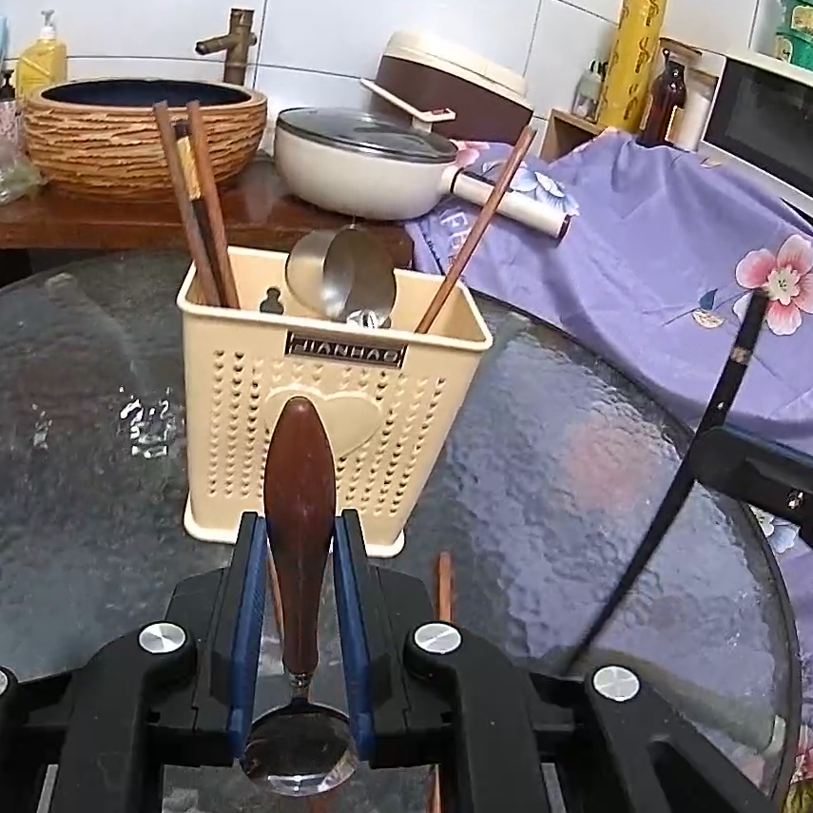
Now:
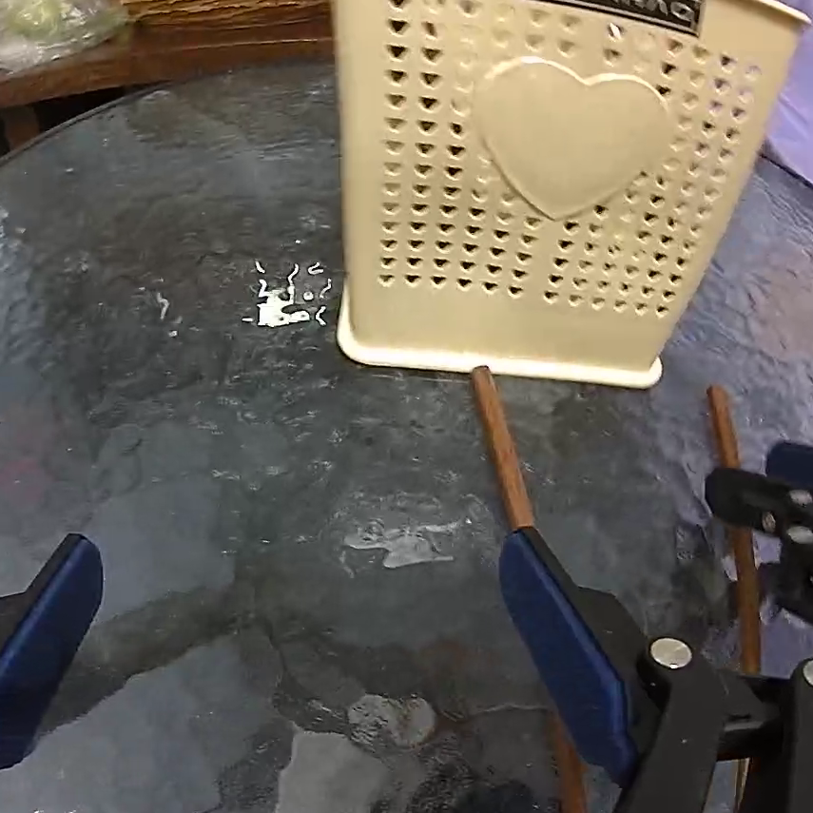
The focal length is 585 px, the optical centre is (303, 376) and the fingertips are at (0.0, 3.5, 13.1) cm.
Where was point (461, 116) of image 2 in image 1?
[253, 414]
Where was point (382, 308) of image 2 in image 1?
[210, 507]
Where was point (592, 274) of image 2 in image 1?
[341, 493]
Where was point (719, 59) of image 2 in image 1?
[416, 378]
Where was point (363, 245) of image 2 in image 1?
[198, 474]
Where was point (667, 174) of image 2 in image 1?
[384, 440]
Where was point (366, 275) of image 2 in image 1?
[200, 489]
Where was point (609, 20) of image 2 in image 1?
[342, 364]
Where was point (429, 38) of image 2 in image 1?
[235, 374]
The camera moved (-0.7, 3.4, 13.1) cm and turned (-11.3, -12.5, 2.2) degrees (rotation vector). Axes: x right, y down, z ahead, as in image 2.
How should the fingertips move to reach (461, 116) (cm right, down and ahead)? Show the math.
Match in image 1: (253, 414)
Lens distortion: too large to triangulate
Depth ≈ 14.4 cm
Right of the camera ≈ 4.3 cm
Down from the camera ≈ -7.1 cm
From the fingertips = (right, down, depth) − fingertips = (4.3, -7.1, 14.4) − (0.0, 3.5, 13.1) = (4.3, -10.6, 1.3) cm
Would the fingertips close on that exact spot? no
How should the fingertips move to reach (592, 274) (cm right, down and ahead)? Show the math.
Match in image 1: (341, 493)
Lens distortion: too large to triangulate
Depth ≈ 17.6 cm
Right of the camera ≈ 9.7 cm
Down from the camera ≈ -3.4 cm
From the fingertips = (right, down, depth) − fingertips = (9.7, -3.4, 17.6) − (0.0, 3.5, 13.1) = (9.7, -6.9, 4.5) cm
Would the fingertips close on that exact spot? no
